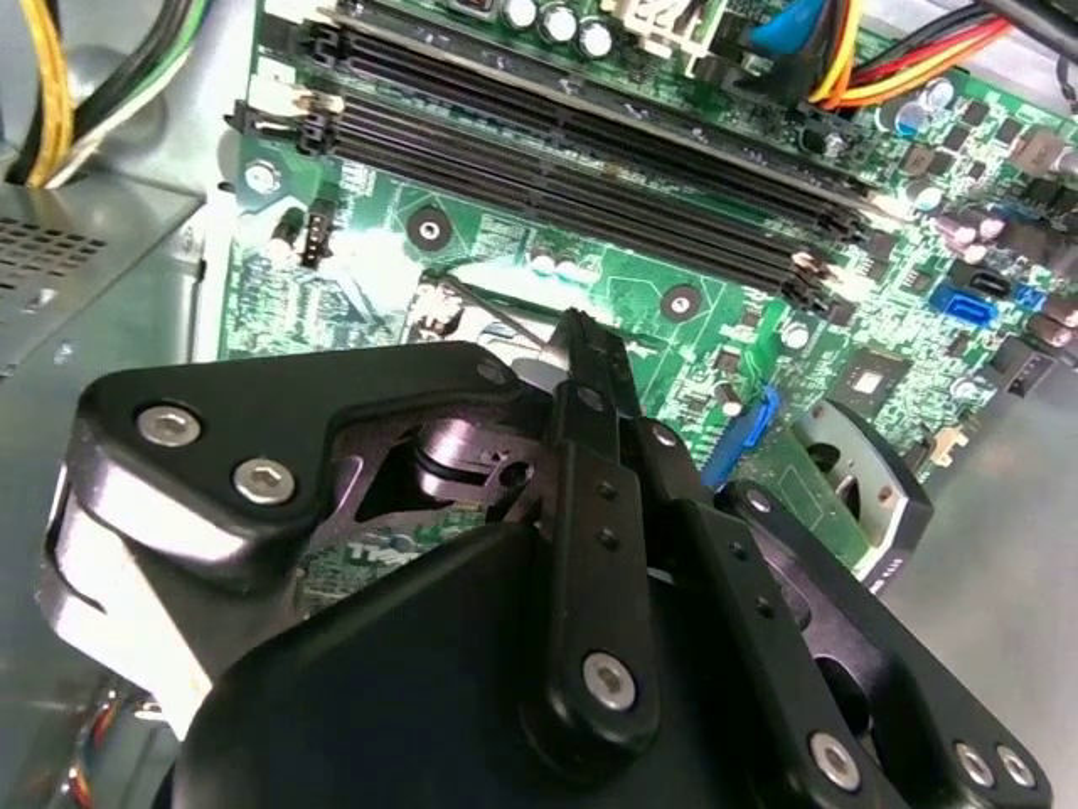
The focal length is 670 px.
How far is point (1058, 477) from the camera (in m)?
0.230
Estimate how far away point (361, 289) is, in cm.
18.5
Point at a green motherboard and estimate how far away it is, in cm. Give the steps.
Pixel: (421, 251)
Edges: (235, 228), (1027, 340)
Apparent size = √((1027 − 235)² + (340 − 228)²) = 800 px
Actual size ≈ 23.6 cm
Distance from the camera = focal length × actual size / apparent size = 670 × 23.6 / 800 = 19.8 cm
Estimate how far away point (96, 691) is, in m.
0.181
